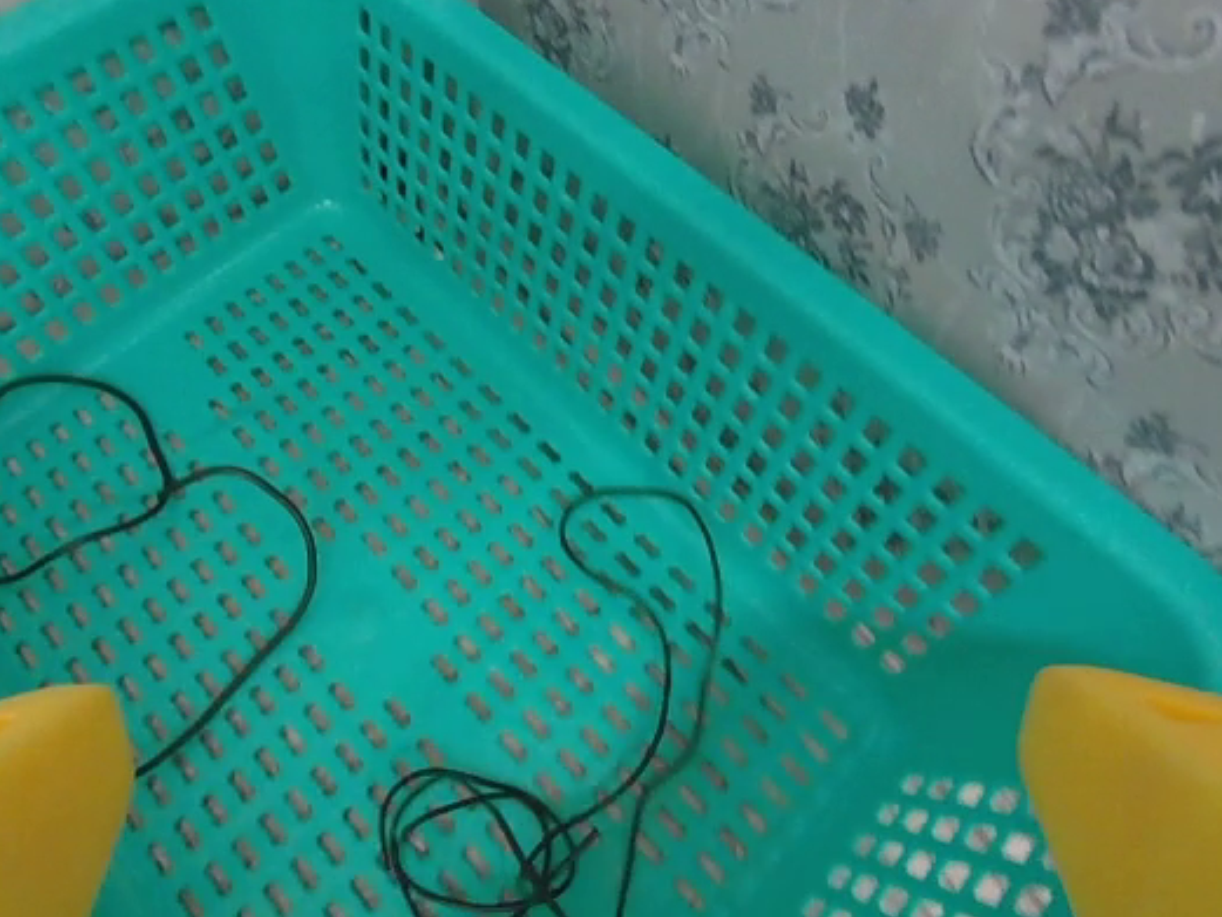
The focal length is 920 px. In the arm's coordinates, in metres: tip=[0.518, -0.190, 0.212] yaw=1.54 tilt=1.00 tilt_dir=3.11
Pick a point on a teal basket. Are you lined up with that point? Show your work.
Teal basket: at (245, 179)
Spot straight below the gripper: (579, 861)
Offset right in the picture ≈ -0.116 m
Offset up in the picture ≈ 0.221 m
Picture right, in the arm's axes = (cos(yaw), sin(yaw)) = (cos(1.54), sin(1.54)) = (0.031, 1.000)
Picture up, in the arm's axes = (-sin(yaw), cos(yaw)) = (-1.000, 0.031)
Move = offset right × picture right + offset up × picture up = -0.116 × (0.031, 1.000) + 0.221 × (-1.000, 0.031) = (-0.225, -0.109) m
New position = tip + move = (0.518, -0.190) + (-0.225, -0.109) = (0.293, -0.299) m
Length of the move = √((-0.225)² + (-0.109)²) = 0.250 m
Lined up (within 0.02 m)? 0.250 ≥ 0.02, so no
